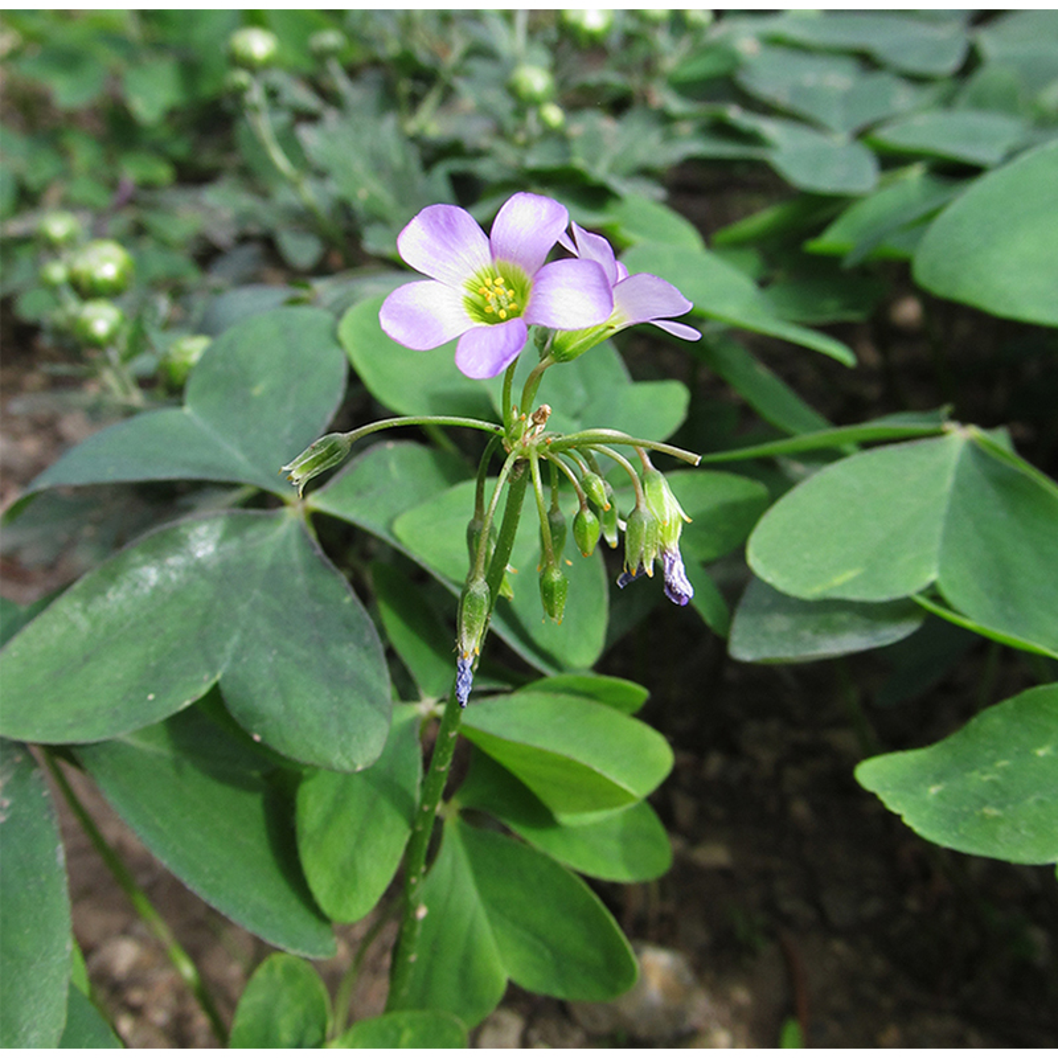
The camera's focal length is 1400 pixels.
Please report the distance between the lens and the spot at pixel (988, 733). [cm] The depth is 14.7 cm.
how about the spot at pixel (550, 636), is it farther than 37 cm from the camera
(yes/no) no
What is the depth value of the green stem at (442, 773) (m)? 0.140 m, roughly.
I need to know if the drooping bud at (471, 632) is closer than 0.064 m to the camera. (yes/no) no
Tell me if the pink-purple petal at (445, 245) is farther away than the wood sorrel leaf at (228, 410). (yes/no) no
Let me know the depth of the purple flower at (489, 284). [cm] Somewhere near 12.2 cm.
